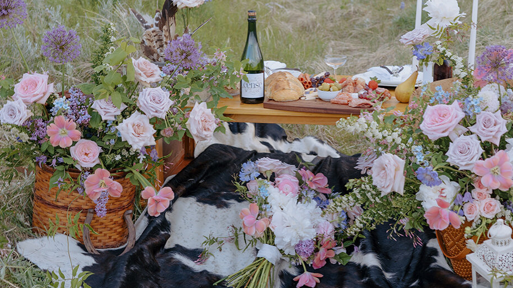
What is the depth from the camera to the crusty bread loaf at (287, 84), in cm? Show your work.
Edges: (264, 88), (304, 88)
Actual size across the view ≈ 21.1 cm
Size in the image = 304 − 264 = 40 px
Focal length ≈ 560 px
Distance = focal length × actual size ÷ size in the image = 560 × 21.1 ÷ 40 = 295.4 cm
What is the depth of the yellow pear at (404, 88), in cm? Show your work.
Edges: (417, 69), (401, 102)
Actual size across the view ≈ 19.5 cm
Size in the image = √((417 − 401)² + (102 − 69)²) = 37 px
Distance = focal length × actual size ÷ size in the image = 560 × 19.5 ÷ 37 = 295.1 cm
